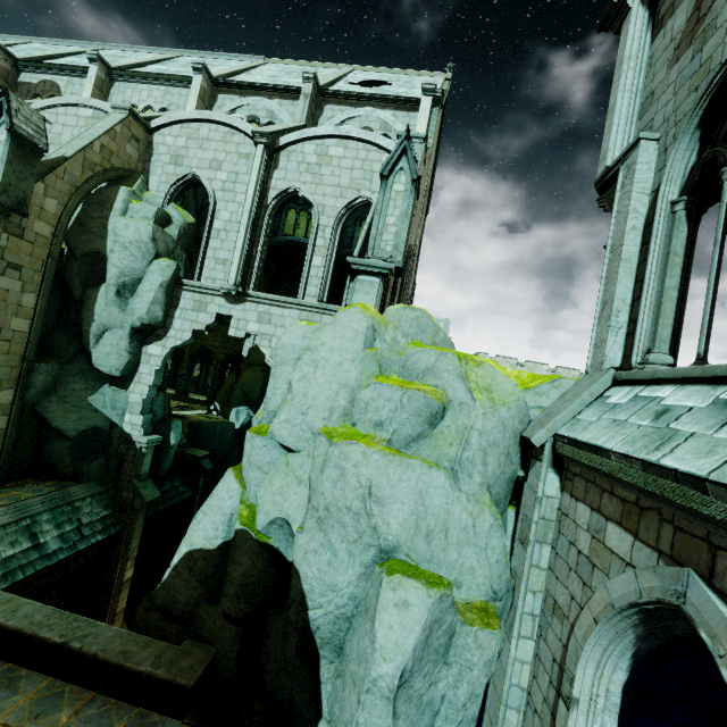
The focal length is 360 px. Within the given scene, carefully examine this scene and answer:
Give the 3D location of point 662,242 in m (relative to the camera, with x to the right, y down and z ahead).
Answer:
(4.75, -1.92, 5.77)

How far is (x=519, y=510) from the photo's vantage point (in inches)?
270

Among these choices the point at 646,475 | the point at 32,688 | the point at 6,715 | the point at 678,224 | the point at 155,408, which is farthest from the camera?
the point at 155,408

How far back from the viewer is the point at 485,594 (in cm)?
593

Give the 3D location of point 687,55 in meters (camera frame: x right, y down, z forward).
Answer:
(5.51, -5.24, 6.18)

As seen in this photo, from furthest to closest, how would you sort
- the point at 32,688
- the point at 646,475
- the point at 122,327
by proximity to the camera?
1. the point at 122,327
2. the point at 32,688
3. the point at 646,475

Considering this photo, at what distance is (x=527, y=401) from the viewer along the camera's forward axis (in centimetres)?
712

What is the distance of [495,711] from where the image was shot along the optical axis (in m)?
6.27

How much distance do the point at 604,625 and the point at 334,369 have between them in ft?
19.6

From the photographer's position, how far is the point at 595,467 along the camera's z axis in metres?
4.88

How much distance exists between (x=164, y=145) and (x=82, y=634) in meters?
17.2

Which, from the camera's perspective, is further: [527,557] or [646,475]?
[527,557]

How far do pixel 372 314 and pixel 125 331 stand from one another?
434 inches

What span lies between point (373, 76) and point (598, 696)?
27913 mm

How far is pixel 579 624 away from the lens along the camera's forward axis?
477 centimetres

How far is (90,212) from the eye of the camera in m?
14.0

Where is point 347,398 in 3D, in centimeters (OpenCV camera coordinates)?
(-35, 73, 769)

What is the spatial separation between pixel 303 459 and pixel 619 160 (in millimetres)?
8827

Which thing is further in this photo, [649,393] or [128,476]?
[128,476]

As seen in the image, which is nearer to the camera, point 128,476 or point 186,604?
point 186,604

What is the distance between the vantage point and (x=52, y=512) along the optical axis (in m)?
12.3

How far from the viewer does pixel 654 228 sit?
5.93 m

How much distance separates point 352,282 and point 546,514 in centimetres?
651
